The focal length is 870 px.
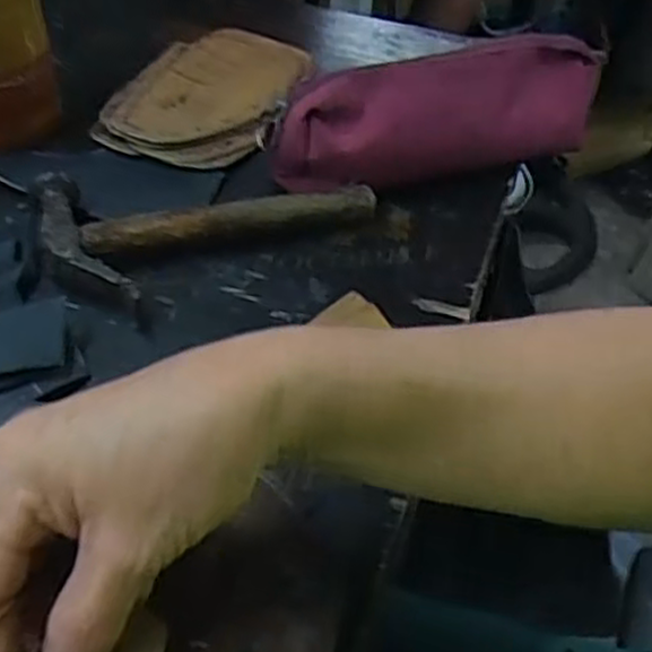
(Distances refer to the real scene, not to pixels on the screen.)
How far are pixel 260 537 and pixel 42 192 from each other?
0.256 m

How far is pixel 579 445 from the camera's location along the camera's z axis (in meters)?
0.306

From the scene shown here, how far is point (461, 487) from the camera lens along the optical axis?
315mm

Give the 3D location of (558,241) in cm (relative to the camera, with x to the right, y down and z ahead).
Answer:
(45.6, -16.6, 170.7)

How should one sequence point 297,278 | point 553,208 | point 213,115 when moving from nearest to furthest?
point 297,278, point 213,115, point 553,208

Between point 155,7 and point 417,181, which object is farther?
point 155,7

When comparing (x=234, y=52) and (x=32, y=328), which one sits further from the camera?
(x=234, y=52)

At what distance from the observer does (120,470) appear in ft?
0.822

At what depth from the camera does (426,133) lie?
527 millimetres

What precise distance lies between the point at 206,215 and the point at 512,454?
0.242 meters

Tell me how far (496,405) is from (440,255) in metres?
0.212

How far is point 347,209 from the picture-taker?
0.500 m

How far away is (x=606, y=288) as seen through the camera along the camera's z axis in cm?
163.3

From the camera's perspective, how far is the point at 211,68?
2.063 ft

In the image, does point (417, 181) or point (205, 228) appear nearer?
point (205, 228)

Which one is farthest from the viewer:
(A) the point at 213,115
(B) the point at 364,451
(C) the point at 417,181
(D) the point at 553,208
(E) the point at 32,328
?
(D) the point at 553,208

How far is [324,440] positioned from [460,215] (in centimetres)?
27.7

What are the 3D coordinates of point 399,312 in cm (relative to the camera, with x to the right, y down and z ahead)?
(3.9, -0.7, 46.3)

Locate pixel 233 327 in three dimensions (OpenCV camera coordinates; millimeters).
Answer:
(-48, 1, 452)

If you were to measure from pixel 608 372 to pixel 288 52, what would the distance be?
42.8 centimetres

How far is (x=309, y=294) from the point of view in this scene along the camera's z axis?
467 mm

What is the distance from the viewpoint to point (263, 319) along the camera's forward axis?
0.455 metres

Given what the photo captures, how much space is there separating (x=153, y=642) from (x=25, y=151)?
14.36 inches
